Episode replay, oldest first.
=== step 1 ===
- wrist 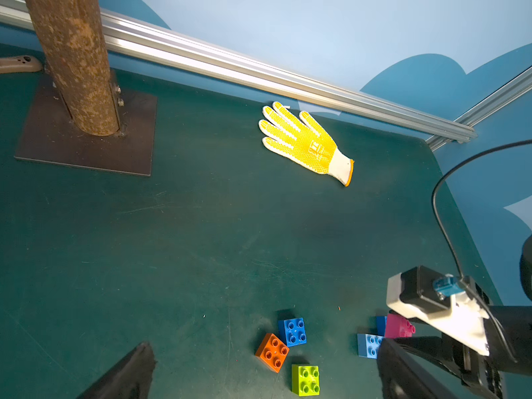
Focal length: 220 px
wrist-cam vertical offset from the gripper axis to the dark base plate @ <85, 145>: 2.6 centimeters up
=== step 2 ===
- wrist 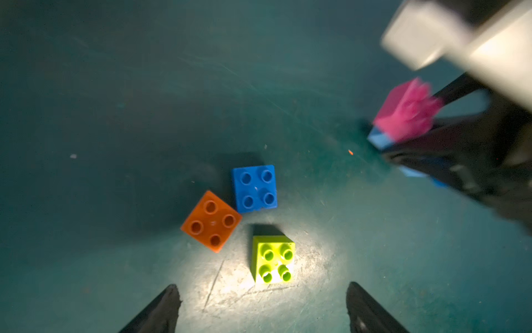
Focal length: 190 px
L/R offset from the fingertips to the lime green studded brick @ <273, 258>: 0.8 centimeters to the right
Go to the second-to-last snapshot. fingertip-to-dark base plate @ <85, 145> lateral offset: 24.0 centimeters to the left
